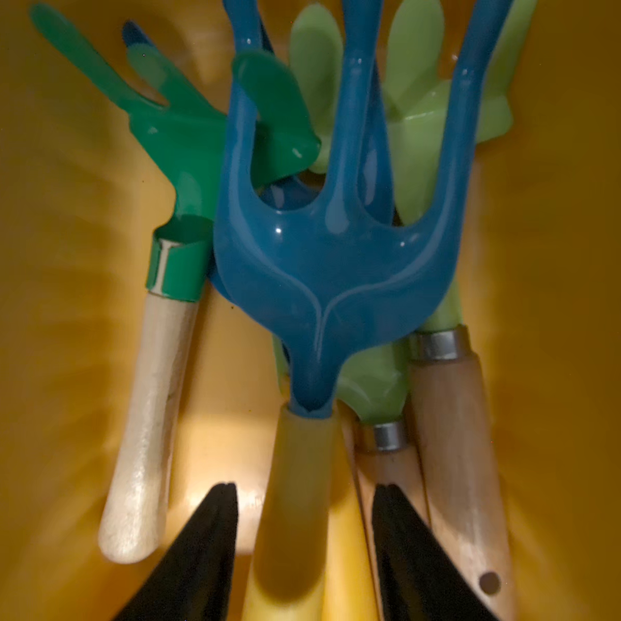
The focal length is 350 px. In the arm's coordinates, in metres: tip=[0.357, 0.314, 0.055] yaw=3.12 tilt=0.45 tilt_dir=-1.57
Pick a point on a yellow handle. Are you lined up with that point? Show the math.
Yellow handle: pixel (284, 593)
Spot straight below the gripper: (312, 504)
Error right in the image: about -0.006 m
Error up in the image: about -0.009 m
Image right, in the arm's axes = (cos(yaw), sin(yaw)) = (cos(3.12), sin(3.12)) = (-1.000, 0.022)
Image up, in the arm's axes = (-sin(yaw), cos(yaw)) = (-0.022, -1.000)
Move = error right * image right + error up * image up = -0.006 * (-1.000, 0.022) + (-0.009) * (-0.022, -1.000) = (0.006, 0.009) m
New position = tip + move = (0.357, 0.314) + (0.006, 0.009) = (0.363, 0.323) m
Distance to move = sqrt(0.006^2 + 0.009^2) = 0.011 m
Lined up (within 0.02 m)? 0.011 < 0.02, so yes
